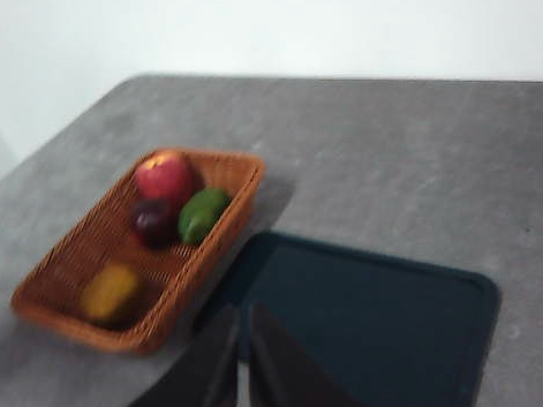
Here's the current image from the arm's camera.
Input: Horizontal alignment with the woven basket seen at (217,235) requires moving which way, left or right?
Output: left
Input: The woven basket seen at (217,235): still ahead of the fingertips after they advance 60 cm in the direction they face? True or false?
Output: false
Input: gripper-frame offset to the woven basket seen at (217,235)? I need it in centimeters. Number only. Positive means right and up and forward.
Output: (-2.5, -16.5, +39.4)
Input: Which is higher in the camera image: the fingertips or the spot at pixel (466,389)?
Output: the fingertips
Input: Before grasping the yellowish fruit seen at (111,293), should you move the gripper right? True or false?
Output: false
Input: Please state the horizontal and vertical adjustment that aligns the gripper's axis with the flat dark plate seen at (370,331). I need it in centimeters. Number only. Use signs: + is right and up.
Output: (+11.9, -21.8)
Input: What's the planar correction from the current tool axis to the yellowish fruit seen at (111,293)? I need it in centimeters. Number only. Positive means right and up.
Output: (-13.1, -20.9)
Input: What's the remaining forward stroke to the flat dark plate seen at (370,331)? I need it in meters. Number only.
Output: 0.299
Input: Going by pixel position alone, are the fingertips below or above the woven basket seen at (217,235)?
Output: below
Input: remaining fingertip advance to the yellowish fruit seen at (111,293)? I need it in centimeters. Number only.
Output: 35.1
